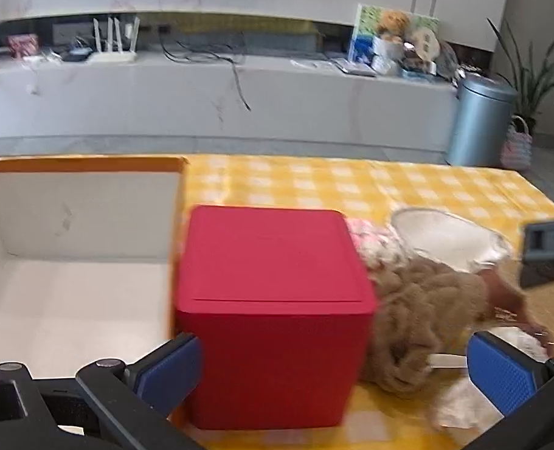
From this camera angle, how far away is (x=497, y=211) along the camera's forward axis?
59.1cm

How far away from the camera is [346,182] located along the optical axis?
623mm

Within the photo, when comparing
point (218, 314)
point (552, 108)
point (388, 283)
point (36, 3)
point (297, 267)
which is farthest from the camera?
point (552, 108)

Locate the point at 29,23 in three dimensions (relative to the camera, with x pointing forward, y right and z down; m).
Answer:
(1.619, -1.103, -0.863)

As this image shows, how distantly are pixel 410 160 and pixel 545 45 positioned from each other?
3.435ft

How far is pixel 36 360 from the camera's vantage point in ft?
1.02

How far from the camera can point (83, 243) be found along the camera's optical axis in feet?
1.35

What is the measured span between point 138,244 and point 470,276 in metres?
0.30

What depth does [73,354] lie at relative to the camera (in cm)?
32.2

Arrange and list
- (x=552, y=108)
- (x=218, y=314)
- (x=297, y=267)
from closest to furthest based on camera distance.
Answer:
(x=218, y=314) < (x=297, y=267) < (x=552, y=108)

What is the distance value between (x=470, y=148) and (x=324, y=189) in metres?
1.31

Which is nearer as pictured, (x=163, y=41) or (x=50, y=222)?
(x=50, y=222)

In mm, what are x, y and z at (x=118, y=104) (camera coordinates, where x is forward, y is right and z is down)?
(1624, -614, -457)

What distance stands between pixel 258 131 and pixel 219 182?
3.944 ft

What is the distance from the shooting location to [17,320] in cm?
34.1

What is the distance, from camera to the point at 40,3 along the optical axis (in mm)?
1578

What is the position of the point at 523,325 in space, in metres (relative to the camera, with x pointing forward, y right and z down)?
(0.298, 0.183, 0.076)

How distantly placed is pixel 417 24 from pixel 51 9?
5.199 feet

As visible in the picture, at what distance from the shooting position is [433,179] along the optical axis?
26.25 inches

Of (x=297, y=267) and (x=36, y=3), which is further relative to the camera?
(x=36, y=3)

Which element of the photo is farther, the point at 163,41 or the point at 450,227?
the point at 163,41

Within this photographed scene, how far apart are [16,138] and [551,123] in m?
2.63

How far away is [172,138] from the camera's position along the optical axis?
169.7 cm
